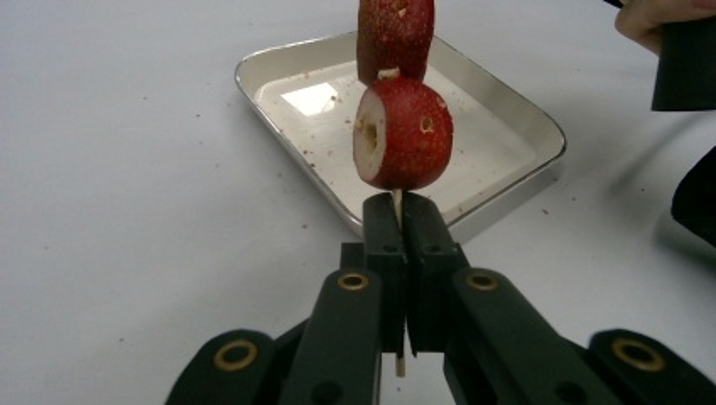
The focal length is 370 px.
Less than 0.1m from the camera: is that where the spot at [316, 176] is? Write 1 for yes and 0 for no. 0
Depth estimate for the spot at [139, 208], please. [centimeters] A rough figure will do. Depth: 16cm.
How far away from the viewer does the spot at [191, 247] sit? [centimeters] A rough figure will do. 15cm from the camera.
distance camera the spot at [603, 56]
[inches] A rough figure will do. That's 13in.
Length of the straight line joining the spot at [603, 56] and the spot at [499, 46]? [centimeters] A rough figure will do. Roughly 11cm.
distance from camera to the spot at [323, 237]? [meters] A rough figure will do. I'd estimate 0.16m.
